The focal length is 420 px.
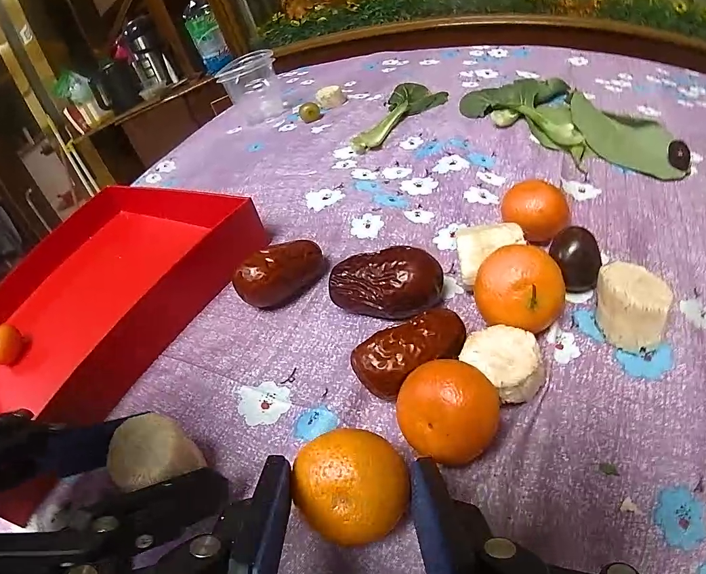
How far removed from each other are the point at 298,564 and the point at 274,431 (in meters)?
0.055

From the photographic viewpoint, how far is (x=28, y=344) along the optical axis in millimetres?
260

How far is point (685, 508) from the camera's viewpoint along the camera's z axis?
89mm

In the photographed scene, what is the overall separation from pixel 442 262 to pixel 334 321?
0.201ft

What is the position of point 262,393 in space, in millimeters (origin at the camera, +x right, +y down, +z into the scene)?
(-39, 45, 171)

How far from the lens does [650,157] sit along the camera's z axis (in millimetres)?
240

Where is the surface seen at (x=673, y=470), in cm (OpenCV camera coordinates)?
(11.1, 5.6, 10.0)

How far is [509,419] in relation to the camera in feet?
0.437

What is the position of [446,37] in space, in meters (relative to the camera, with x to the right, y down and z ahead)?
(0.271, -0.753, 1.057)

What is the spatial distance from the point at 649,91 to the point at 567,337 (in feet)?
1.329

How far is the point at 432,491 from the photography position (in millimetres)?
92

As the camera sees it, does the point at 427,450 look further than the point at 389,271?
No

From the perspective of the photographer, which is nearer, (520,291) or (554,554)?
(554,554)

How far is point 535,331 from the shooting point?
147mm

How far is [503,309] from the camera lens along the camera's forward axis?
0.145 meters

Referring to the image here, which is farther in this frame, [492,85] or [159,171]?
[159,171]

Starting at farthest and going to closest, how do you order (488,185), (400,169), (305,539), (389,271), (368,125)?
(368,125)
(400,169)
(488,185)
(389,271)
(305,539)

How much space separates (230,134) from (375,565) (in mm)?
507

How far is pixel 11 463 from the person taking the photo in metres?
0.107

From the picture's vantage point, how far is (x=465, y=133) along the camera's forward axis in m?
0.311

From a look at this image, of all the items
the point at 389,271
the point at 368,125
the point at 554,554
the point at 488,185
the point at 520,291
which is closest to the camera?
the point at 554,554

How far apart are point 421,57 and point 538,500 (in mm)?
602

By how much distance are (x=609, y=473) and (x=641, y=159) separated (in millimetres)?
238
